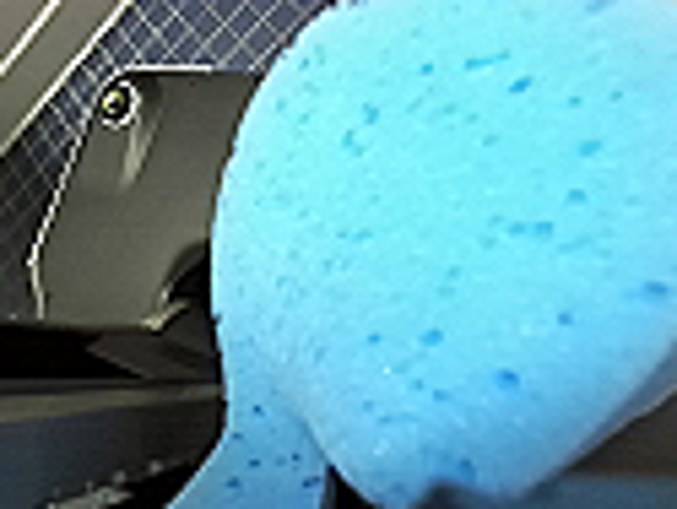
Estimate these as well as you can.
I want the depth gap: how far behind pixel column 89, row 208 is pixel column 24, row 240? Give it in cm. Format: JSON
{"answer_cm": 41.8}
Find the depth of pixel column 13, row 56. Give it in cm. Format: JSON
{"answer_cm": 84.9}
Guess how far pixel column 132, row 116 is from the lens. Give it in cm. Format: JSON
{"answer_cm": 50.7}
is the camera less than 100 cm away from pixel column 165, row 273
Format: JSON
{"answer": true}
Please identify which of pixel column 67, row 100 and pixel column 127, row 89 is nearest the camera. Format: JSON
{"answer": "pixel column 127, row 89"}
